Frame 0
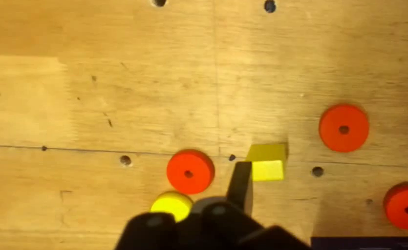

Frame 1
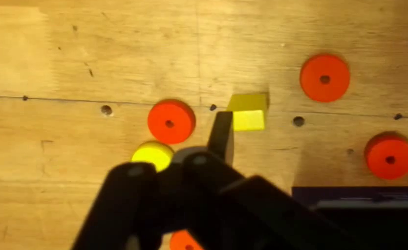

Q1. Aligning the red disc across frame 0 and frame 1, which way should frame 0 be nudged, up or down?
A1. up

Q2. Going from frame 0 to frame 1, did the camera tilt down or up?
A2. down

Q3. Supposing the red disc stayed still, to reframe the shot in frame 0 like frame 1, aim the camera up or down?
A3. down

